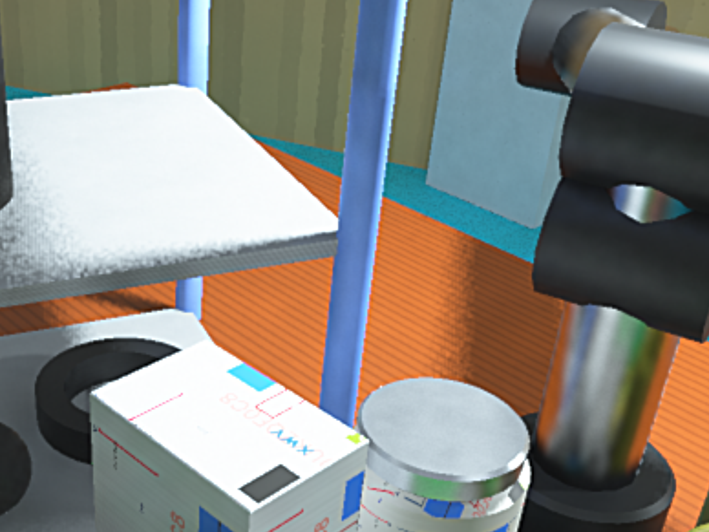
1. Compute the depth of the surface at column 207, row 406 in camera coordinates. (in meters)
around 0.416 metres
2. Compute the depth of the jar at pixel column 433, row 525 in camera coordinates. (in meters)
around 0.454 metres
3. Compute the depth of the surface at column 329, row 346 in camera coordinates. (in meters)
around 0.540 metres
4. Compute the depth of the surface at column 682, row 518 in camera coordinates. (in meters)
around 0.646 metres
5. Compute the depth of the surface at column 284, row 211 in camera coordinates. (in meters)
around 0.537 metres
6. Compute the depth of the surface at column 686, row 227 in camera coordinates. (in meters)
around 0.521 metres
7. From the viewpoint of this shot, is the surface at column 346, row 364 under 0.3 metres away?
no
